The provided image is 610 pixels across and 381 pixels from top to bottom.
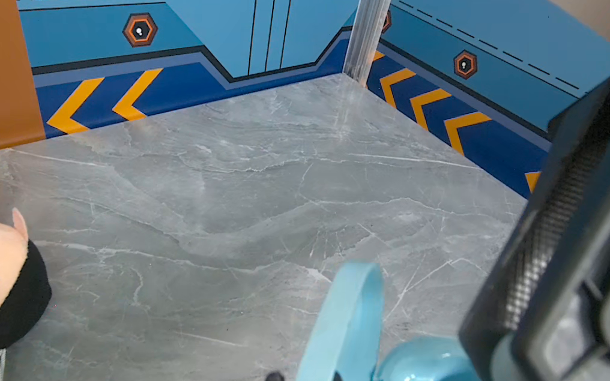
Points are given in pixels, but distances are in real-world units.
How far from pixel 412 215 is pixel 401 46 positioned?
388 millimetres

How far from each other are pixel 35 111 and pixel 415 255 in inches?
19.80

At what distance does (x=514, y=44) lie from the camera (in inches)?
24.86

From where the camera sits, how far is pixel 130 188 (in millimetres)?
475

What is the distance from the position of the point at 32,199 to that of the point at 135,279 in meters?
0.156

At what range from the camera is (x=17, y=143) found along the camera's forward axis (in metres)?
0.515

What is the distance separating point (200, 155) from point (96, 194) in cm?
13.7

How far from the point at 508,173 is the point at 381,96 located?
0.963ft

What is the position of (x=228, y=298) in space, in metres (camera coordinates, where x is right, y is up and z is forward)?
(-0.074, -0.096, 0.398)

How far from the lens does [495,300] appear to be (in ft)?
0.272

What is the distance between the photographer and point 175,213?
461mm

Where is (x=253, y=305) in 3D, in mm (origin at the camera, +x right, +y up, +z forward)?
(-50, -103, 397)

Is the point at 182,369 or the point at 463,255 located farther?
the point at 463,255

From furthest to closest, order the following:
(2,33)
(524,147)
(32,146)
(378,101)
(378,101), (524,147), (32,146), (2,33)

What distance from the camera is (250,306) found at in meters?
0.396

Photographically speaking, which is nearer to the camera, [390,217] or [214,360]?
[214,360]

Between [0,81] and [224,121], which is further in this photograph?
[224,121]

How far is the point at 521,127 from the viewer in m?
0.661

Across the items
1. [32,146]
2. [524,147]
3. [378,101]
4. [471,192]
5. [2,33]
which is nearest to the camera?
[2,33]

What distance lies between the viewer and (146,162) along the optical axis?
512 millimetres

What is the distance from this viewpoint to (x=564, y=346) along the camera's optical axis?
0.220ft

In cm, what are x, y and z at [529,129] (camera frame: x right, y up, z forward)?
(36.5, 9.5, 65.4)

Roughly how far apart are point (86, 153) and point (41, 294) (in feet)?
0.758
